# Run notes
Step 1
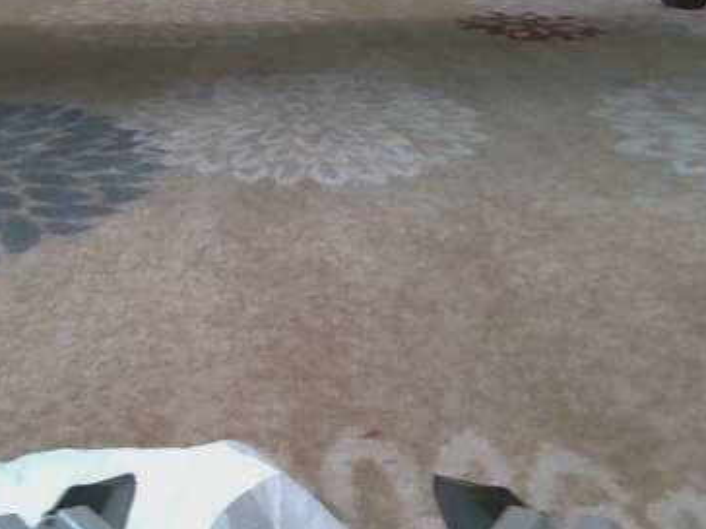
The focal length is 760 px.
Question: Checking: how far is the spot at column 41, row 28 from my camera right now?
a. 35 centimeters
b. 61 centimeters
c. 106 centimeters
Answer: c. 106 centimeters

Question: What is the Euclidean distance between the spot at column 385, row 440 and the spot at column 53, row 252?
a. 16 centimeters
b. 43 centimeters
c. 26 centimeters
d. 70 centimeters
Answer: c. 26 centimeters

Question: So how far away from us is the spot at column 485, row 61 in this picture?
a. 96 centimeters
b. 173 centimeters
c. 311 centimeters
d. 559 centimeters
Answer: a. 96 centimeters

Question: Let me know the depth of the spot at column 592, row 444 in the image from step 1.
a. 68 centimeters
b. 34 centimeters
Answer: b. 34 centimeters

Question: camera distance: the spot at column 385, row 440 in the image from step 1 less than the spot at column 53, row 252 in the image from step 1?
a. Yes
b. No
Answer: a. Yes

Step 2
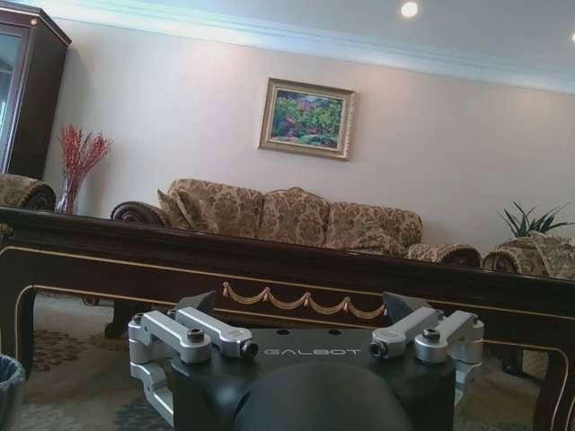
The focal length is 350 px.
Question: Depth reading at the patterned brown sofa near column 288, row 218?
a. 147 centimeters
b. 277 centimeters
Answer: b. 277 centimeters

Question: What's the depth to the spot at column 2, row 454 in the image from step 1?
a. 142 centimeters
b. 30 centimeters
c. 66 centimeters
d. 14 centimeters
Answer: b. 30 centimeters

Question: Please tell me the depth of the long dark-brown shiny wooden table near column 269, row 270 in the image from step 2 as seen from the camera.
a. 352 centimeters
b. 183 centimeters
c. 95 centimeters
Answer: c. 95 centimeters

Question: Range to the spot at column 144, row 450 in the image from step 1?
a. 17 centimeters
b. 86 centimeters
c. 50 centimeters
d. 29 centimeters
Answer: d. 29 centimeters

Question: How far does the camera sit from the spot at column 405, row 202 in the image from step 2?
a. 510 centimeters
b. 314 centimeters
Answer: b. 314 centimeters

